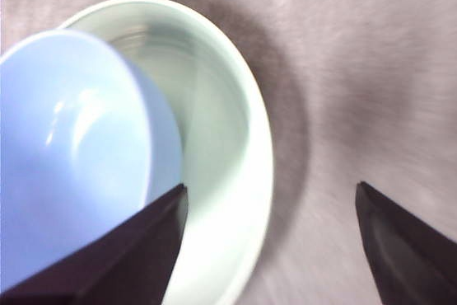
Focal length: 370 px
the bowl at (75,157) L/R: Left.
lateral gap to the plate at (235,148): Left by 0.8 inches.
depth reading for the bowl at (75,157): 9.1 inches.
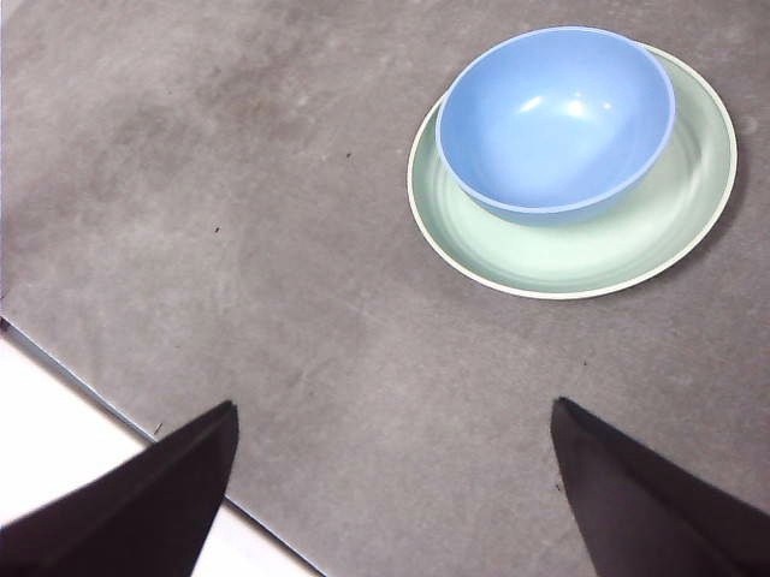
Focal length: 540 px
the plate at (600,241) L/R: Right.
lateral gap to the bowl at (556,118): Right by 4.6 inches.
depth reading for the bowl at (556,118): 15.5 inches.
